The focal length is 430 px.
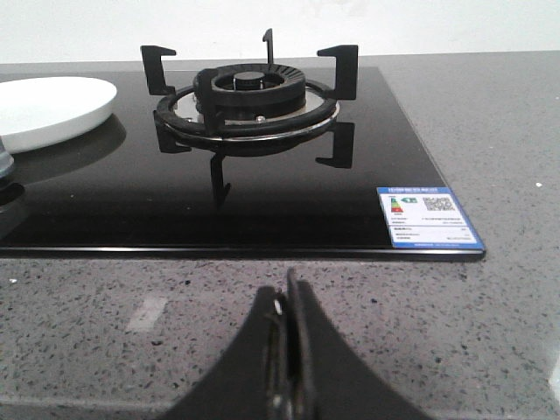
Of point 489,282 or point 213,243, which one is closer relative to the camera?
point 489,282

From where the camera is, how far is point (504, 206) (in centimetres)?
27.9

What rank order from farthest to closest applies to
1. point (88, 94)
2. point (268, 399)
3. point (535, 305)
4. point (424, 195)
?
1. point (88, 94)
2. point (424, 195)
3. point (535, 305)
4. point (268, 399)

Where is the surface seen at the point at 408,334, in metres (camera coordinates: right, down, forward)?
(0.057, 0.059, 0.189)

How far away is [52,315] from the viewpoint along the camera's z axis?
0.20 m

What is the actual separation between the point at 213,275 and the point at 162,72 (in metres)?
0.29

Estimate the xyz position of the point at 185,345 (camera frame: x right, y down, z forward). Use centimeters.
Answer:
(-3.9, 6.3, 18.7)

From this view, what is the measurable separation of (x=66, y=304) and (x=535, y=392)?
0.21 m

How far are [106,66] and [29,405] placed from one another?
59.9cm

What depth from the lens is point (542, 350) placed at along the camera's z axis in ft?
0.59

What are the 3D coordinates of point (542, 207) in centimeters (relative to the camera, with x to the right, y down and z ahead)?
(16.9, 0.5, 27.7)

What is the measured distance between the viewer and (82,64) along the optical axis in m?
0.68

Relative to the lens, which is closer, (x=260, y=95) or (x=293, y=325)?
(x=293, y=325)

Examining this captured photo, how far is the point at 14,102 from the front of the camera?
452 mm

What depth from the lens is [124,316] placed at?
0.20 metres

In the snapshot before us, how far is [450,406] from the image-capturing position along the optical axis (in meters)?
0.16

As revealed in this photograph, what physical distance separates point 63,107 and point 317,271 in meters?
0.35

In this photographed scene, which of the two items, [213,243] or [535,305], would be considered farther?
[213,243]

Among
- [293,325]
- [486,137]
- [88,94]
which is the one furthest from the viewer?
[88,94]

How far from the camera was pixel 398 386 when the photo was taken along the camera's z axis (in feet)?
0.55

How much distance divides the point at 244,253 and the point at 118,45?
0.58 m

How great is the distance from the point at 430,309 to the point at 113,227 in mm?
183

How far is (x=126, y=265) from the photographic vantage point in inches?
9.27
